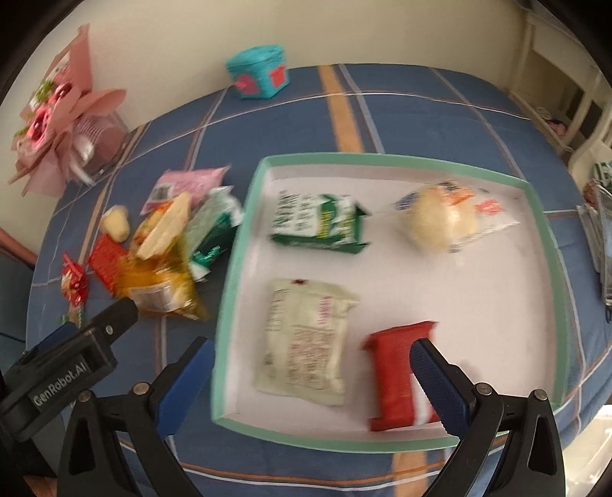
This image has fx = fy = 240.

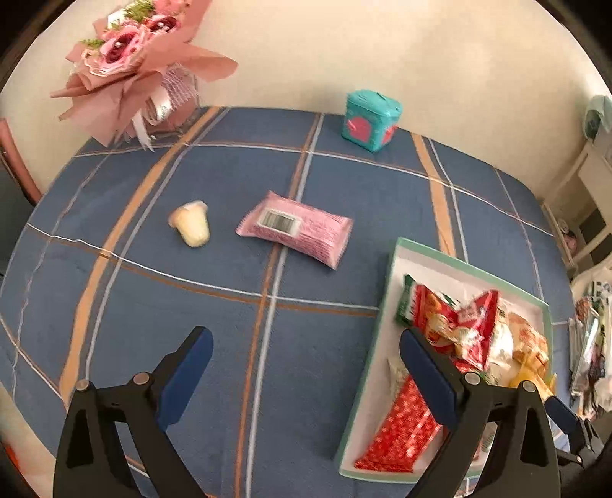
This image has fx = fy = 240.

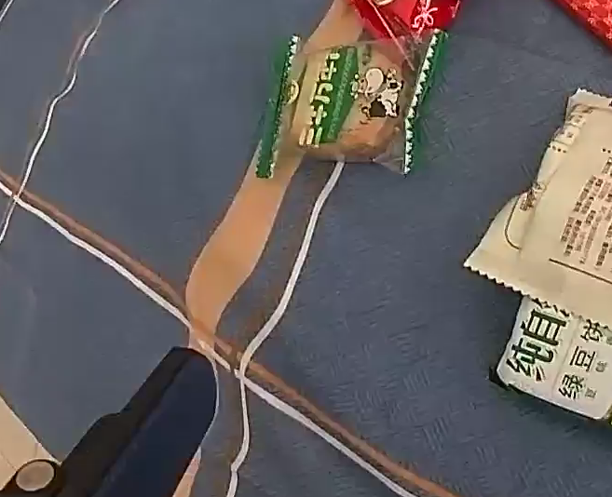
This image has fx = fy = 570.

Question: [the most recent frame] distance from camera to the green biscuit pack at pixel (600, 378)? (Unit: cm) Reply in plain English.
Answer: About 14.9 cm.

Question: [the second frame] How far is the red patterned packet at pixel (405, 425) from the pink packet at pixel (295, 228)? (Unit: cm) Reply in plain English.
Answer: Roughly 20.4 cm.

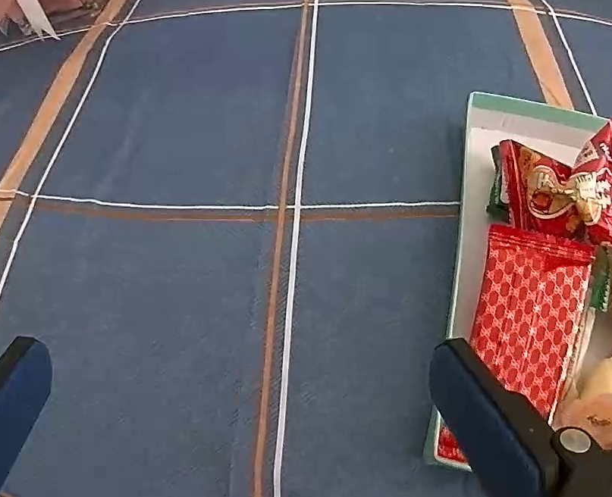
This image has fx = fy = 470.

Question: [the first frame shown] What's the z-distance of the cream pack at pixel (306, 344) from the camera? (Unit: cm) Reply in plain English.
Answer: It's roughly 15.0 cm from the lens.

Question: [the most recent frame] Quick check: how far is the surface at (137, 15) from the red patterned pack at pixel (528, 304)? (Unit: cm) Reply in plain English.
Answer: It's about 44.3 cm.

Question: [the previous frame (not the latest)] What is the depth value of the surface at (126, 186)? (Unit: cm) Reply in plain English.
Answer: Roughly 29.8 cm.

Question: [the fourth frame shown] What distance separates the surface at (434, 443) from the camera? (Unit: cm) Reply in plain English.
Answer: The depth is 18.9 cm.

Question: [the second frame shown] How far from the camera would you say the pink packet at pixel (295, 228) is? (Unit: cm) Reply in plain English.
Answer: It's 22.4 cm away.

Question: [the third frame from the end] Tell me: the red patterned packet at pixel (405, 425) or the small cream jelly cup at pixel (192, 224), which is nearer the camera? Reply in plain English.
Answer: The red patterned packet sits closer.

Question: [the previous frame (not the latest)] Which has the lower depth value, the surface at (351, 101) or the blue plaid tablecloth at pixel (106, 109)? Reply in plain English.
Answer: The surface at (351, 101), I think.

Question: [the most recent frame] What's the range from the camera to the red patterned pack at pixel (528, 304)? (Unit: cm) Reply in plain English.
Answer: The red patterned pack at pixel (528, 304) sits about 21.0 cm away.

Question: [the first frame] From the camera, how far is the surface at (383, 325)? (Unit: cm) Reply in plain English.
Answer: About 16.4 cm from the camera.

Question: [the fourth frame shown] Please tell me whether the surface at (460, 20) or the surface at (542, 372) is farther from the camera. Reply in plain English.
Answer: The surface at (460, 20) is further.

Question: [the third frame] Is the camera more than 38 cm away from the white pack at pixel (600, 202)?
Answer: No

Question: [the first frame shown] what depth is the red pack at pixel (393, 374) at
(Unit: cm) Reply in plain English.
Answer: It's 12.9 cm away.

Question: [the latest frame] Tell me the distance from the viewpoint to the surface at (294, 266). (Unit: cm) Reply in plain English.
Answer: Looks like 27.0 cm.

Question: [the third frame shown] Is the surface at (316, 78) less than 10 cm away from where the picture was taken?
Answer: No

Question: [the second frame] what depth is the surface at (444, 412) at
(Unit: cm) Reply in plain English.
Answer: About 6.1 cm.

